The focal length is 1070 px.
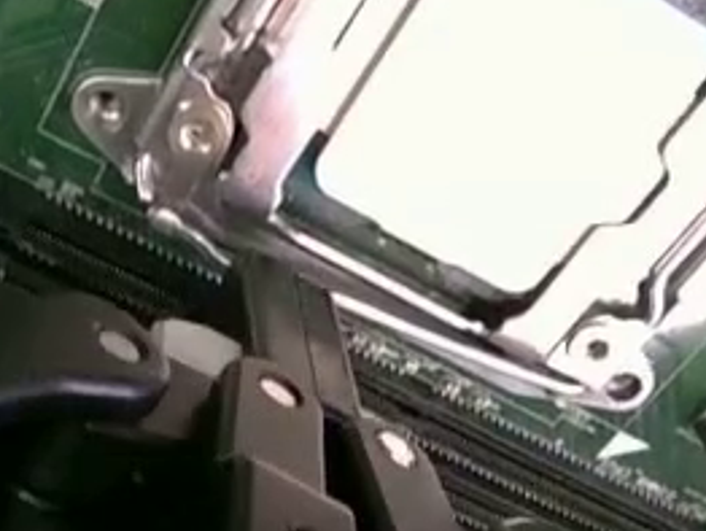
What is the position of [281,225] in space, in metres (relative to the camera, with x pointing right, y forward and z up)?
(-0.010, 0.155, 0.006)

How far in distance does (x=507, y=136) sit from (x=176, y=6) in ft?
0.156

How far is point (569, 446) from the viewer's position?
186mm

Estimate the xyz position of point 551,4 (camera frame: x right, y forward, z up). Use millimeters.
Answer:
(24, 143, 32)

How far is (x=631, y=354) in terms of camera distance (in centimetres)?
17.4

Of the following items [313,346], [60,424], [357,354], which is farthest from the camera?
[357,354]

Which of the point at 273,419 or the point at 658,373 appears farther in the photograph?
the point at 658,373

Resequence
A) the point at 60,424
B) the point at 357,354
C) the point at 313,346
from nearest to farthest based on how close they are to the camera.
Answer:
the point at 60,424 < the point at 313,346 < the point at 357,354

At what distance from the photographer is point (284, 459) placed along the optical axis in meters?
0.104

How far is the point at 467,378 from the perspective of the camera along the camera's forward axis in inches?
6.97

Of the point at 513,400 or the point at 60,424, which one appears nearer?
the point at 60,424

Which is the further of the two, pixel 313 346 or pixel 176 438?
pixel 313 346

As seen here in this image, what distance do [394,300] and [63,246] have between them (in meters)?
0.051

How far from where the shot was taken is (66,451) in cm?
10.1

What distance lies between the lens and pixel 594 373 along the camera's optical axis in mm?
173

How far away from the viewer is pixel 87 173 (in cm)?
15.4

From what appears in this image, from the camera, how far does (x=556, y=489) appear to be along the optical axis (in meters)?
0.188

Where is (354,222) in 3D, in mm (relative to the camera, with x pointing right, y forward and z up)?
(0, 157, 6)

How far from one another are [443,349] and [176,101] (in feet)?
0.188

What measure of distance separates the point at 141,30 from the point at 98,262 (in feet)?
0.114

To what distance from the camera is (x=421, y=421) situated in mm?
178
